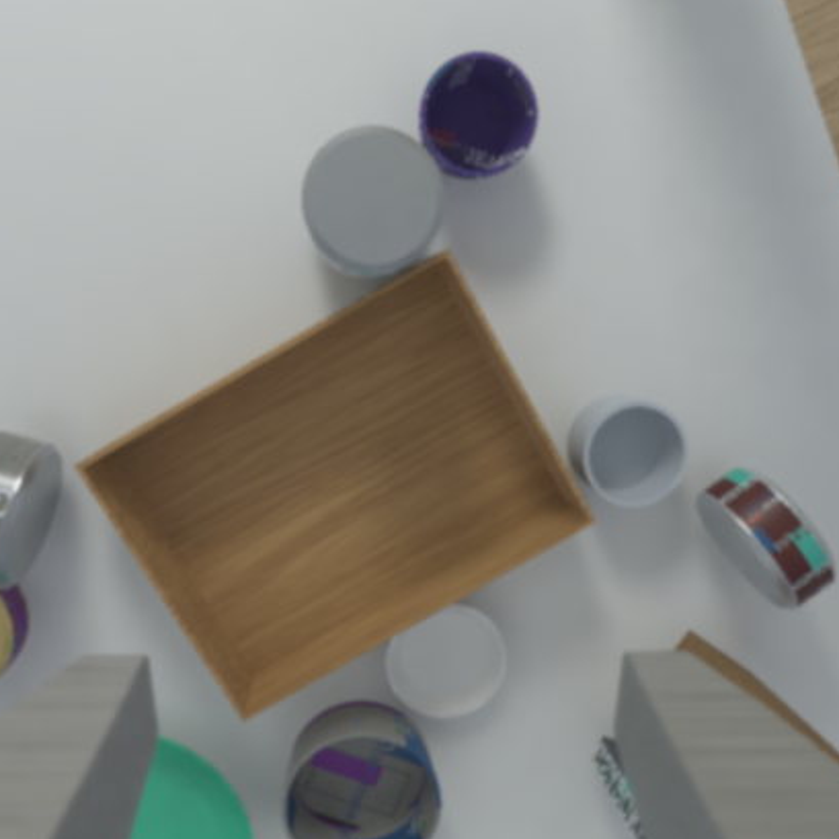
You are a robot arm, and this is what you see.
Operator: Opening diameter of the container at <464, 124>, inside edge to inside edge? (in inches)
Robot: 2.3
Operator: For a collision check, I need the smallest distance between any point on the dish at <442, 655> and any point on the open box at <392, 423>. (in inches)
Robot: 0.4
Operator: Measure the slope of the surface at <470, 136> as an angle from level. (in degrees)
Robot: 0
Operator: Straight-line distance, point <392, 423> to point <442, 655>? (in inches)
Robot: 6.1
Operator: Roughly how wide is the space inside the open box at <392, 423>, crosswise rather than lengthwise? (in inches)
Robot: 6.7
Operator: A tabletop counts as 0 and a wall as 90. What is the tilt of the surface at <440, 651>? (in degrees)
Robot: 0
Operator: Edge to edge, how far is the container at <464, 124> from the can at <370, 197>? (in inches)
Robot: 0.6
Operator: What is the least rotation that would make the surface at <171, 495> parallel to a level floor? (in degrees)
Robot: 0
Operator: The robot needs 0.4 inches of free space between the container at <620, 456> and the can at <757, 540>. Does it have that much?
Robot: yep
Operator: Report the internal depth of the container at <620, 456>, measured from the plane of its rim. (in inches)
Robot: 1.2
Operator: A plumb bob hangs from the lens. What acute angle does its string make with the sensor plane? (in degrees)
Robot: 80
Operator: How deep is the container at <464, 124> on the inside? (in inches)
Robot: 1.6
